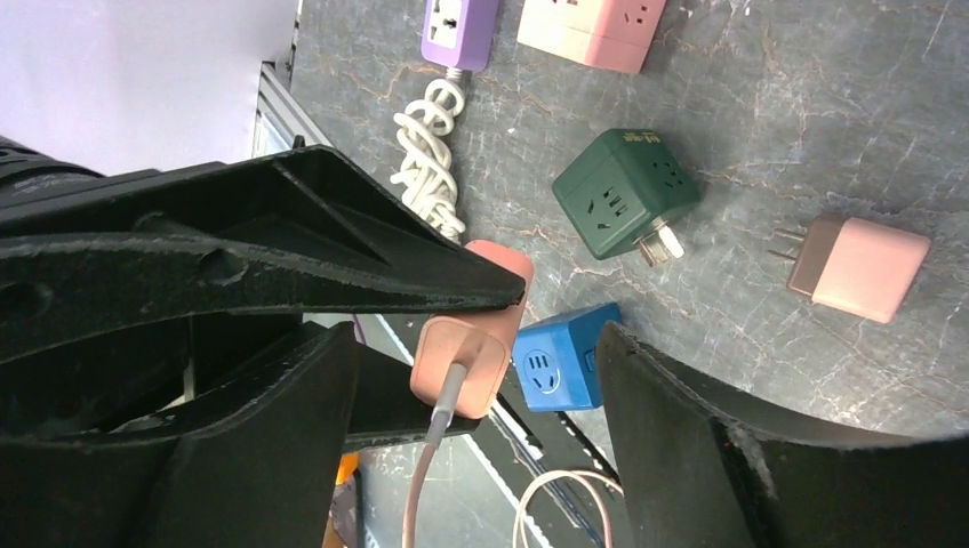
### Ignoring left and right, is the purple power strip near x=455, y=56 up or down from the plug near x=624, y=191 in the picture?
up

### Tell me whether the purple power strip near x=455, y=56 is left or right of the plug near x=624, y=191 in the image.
left

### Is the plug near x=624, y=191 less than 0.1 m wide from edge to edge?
yes

